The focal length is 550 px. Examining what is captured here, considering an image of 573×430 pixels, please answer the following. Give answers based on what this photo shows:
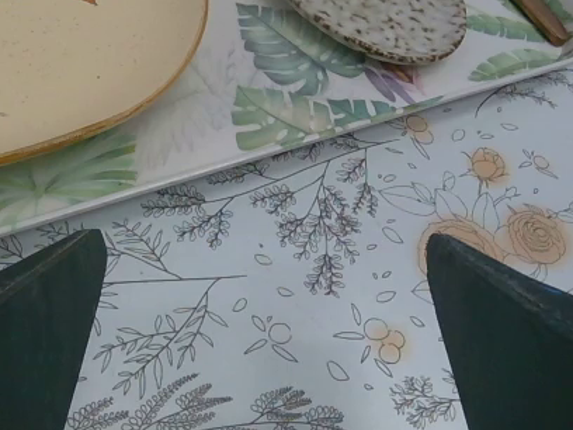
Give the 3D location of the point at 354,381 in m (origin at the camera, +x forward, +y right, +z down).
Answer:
(0.200, 0.024, 0.059)

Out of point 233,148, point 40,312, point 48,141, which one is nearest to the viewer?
point 40,312

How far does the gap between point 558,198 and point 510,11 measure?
126mm

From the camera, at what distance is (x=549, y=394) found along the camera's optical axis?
0.293 feet

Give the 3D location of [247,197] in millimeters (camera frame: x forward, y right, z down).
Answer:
(228, -16, -7)

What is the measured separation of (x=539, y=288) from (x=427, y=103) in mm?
172

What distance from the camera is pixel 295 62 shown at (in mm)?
261

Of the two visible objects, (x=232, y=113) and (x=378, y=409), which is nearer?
(x=378, y=409)

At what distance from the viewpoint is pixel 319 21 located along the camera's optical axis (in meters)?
0.259

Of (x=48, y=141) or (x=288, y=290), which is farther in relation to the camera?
(x=288, y=290)

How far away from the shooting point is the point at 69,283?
12.8cm

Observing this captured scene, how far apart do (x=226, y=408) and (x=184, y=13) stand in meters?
0.157

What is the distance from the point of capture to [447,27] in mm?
286

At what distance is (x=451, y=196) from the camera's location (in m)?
0.249

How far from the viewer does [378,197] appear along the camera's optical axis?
0.241 meters

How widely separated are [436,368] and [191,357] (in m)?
0.090

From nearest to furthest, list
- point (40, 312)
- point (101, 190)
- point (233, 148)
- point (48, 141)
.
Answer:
1. point (40, 312)
2. point (48, 141)
3. point (101, 190)
4. point (233, 148)

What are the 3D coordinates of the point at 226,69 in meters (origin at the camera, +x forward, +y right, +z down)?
(0.249, -0.028, -0.067)

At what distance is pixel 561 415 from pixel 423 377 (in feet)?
0.404

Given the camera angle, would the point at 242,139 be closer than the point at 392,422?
No

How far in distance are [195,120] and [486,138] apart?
0.142 m

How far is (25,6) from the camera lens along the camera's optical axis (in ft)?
0.761

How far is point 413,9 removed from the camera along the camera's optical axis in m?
0.289
